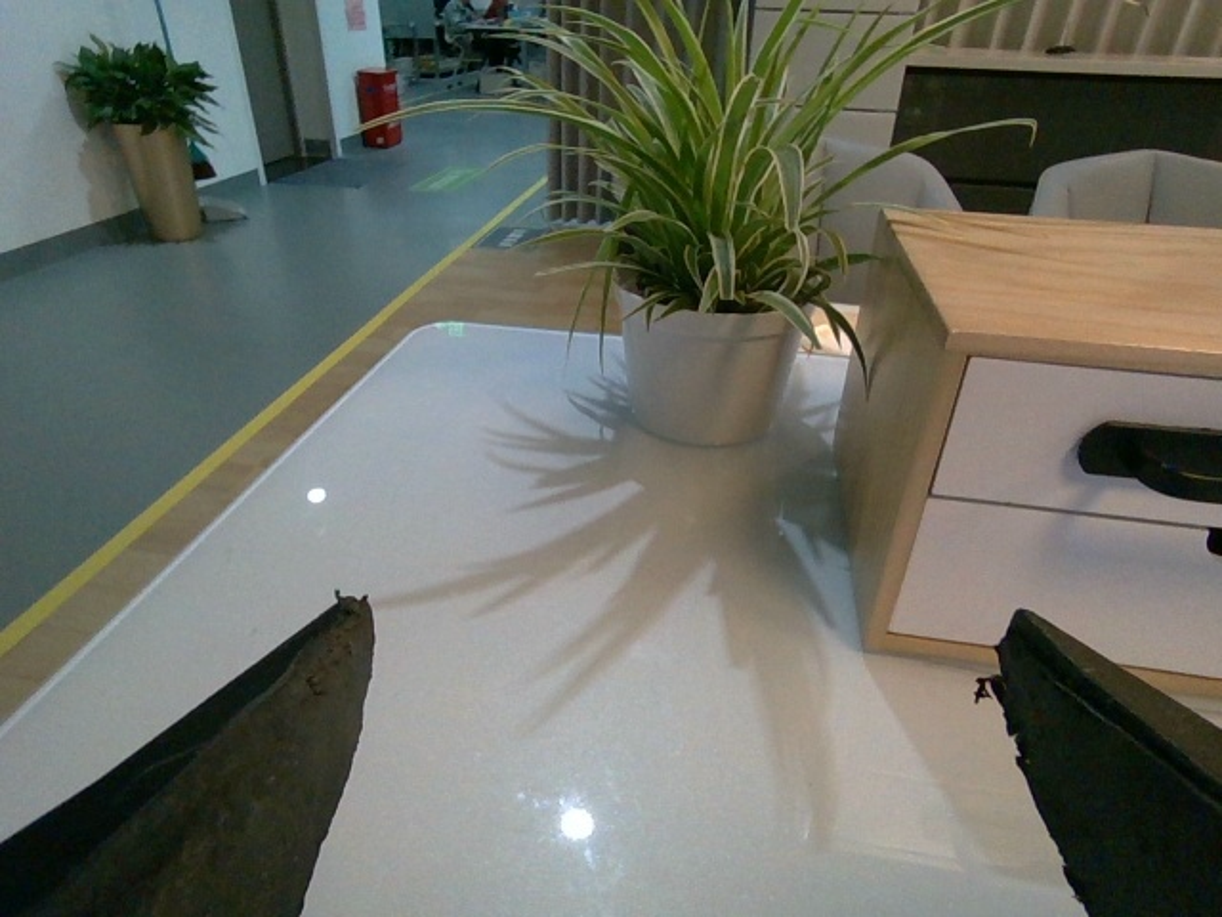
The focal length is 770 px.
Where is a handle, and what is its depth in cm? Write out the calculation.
Location: (1173, 459)
Edge pixels: (1148, 486), (1154, 427)
Span in pixels = sqrt((1154 - 1148)^2 + (486 - 427)^2) = 59 px
Actual span: about 2.9 cm
Depth = focal length * actual span / span in pixels = 770 * 2.9 / 59 = 37.8 cm
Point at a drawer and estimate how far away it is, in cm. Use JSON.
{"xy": [1020, 421], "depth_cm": 37.5}
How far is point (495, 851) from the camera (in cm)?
35.7
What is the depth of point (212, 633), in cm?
47.8
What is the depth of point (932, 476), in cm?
40.0
